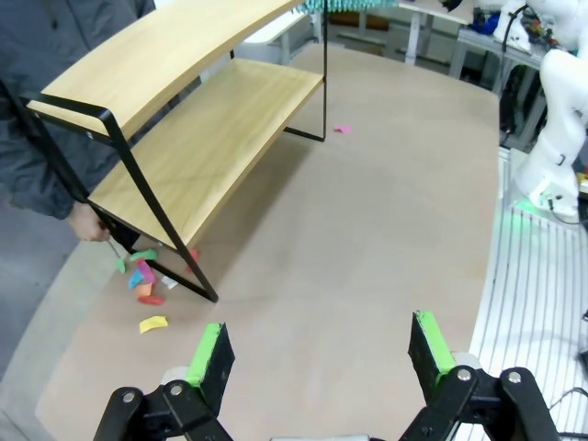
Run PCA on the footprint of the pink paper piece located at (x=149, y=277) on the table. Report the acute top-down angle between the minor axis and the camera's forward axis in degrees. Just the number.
54
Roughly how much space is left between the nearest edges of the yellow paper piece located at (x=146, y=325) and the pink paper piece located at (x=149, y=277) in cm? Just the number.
6.3
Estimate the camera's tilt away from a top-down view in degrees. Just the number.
35
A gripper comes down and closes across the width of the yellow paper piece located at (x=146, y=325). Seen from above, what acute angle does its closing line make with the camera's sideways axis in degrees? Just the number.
75
